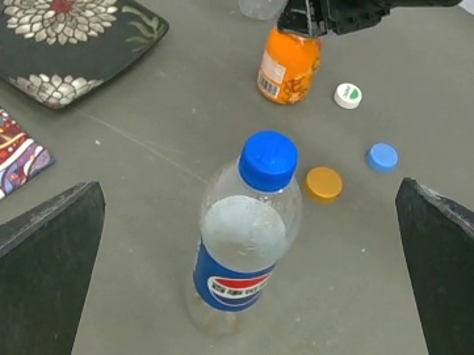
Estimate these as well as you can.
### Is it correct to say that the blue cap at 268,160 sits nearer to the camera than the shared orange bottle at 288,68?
yes

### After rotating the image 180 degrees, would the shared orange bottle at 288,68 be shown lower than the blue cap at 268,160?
yes

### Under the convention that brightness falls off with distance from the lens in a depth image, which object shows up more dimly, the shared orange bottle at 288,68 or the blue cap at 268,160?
the shared orange bottle

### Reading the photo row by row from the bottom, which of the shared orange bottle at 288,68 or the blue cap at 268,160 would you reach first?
the blue cap

